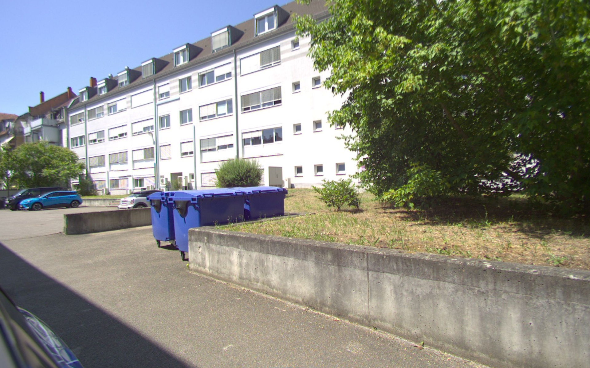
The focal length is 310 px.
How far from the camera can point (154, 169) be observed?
3261cm

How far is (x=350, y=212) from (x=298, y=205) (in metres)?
4.15

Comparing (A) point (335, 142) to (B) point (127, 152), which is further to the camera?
(B) point (127, 152)

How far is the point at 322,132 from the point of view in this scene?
21.5 metres

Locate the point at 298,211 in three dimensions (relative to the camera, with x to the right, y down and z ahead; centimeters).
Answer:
(23, 76, 852)

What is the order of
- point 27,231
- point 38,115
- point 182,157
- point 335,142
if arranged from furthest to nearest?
point 38,115, point 182,157, point 335,142, point 27,231

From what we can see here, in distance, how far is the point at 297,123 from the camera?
2260 centimetres

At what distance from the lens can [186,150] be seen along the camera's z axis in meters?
29.7

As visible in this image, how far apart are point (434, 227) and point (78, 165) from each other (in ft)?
153

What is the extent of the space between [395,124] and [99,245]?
7758 mm

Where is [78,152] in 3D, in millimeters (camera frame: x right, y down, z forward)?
(-29329, -4056, 42427)

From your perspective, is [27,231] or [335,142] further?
[335,142]

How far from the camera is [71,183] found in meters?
43.7

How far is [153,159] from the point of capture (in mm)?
32877

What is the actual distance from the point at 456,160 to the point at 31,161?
162ft

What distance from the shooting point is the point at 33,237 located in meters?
9.33

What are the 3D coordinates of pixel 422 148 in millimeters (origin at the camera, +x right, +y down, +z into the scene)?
(2947, -745, 6857)

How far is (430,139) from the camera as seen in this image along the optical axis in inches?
281

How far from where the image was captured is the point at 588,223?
168 inches

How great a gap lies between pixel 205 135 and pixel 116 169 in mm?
16363

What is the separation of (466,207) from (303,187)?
629 inches

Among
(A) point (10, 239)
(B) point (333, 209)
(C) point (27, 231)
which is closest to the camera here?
(B) point (333, 209)

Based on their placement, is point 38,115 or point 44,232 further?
point 38,115
